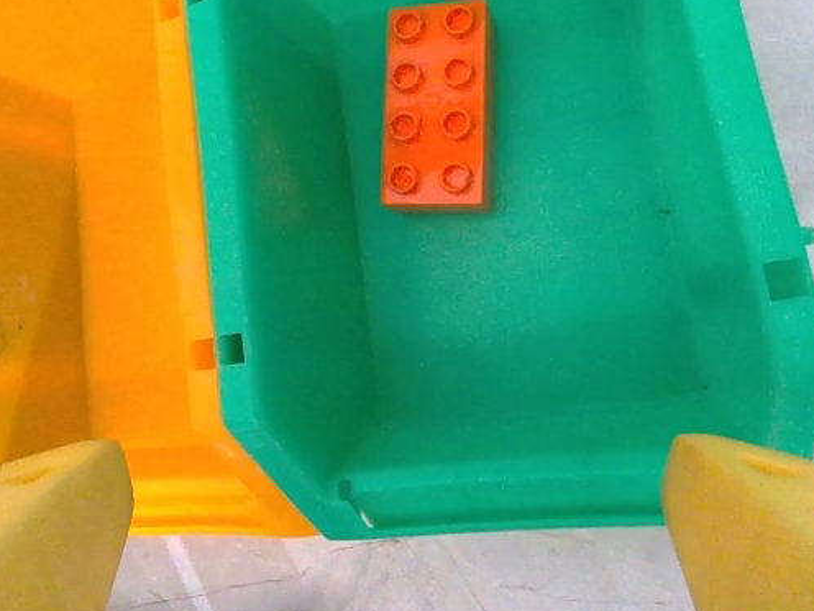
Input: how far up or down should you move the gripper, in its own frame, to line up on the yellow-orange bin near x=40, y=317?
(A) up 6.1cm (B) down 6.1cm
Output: B
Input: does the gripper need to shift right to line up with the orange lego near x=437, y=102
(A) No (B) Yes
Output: B
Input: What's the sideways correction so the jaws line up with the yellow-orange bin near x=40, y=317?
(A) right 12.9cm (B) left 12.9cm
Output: B
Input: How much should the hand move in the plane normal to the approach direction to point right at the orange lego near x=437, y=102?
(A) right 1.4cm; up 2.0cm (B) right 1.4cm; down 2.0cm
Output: A
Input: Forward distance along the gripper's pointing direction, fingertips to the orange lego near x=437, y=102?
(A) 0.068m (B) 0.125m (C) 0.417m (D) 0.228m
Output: B
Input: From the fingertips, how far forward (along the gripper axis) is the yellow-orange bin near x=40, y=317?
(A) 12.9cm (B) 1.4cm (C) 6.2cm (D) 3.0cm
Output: A
